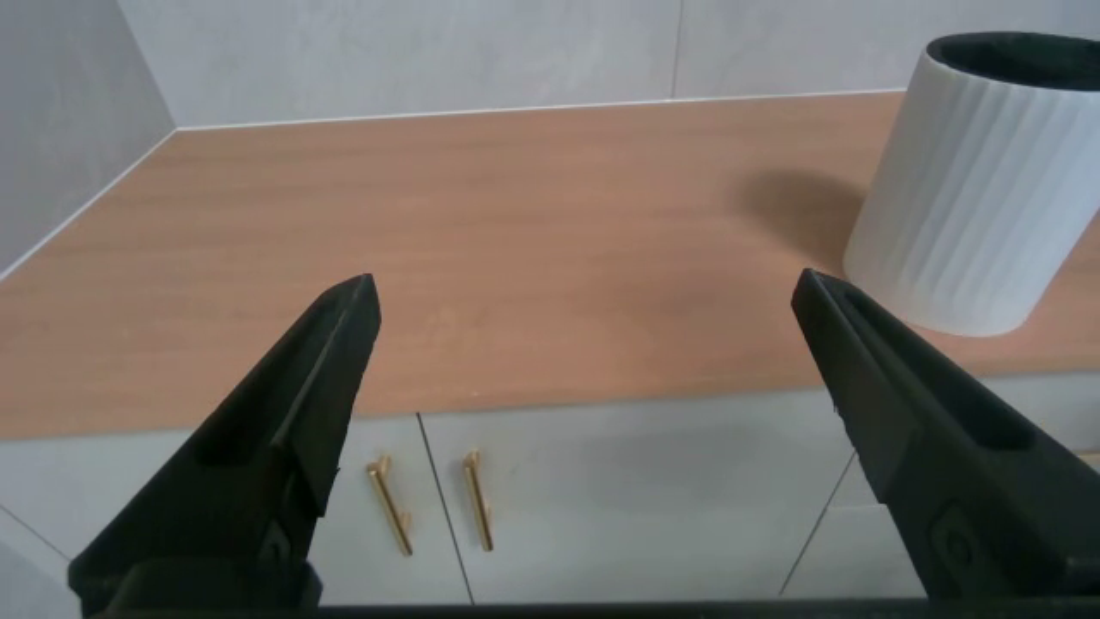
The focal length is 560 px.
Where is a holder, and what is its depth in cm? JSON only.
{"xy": [971, 181], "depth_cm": 39.2}
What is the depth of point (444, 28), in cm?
80.6
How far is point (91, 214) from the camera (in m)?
0.655
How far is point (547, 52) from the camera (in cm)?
84.0
